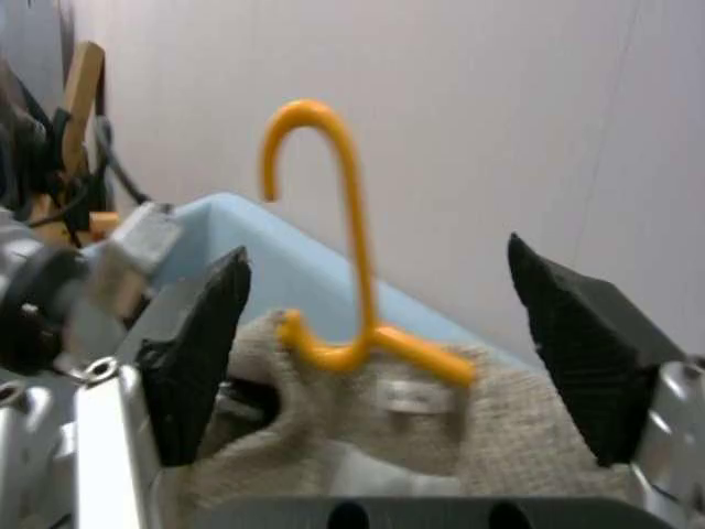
Input: What depth would a depth sensor at the camera report for the spot at 671,317? Use cm.
Output: 51.7 centimetres
